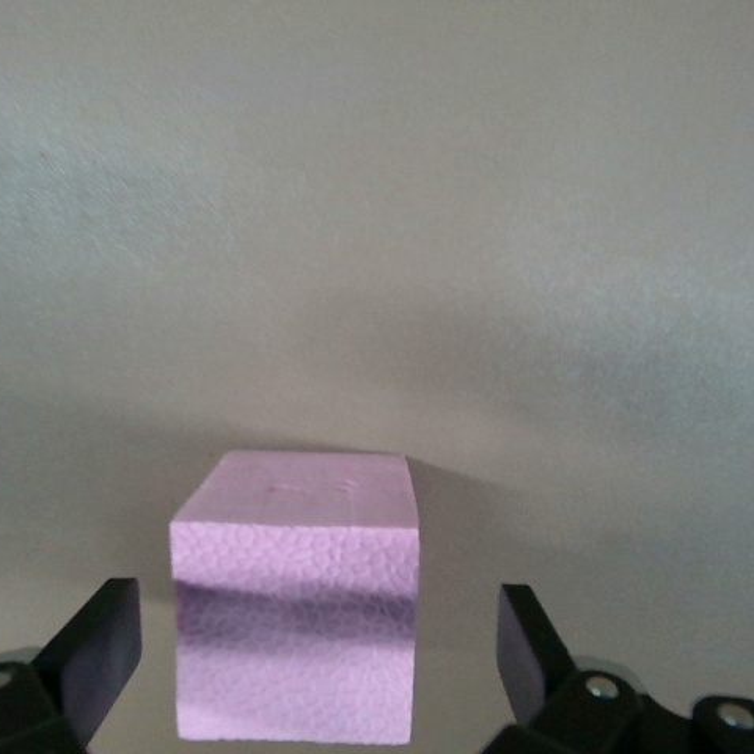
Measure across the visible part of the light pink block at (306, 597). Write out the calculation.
Actual span ~ 5.8 cm
Edge pixels: (175, 595), (417, 599)
Span in the image = sqrt((417 - 175)**2 + (599 - 595)**2) = 242 px
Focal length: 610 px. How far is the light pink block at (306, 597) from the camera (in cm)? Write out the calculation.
Depth = focal length * actual span / span in the image = 610 * 5.8 / 242 = 14.6 cm
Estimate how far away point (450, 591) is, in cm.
21.4
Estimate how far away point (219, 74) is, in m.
0.18
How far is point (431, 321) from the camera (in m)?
0.20
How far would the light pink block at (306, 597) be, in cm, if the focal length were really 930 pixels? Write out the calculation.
Depth = focal length * actual span / span in the image = 930 * 5.8 / 242 = 22.3 cm
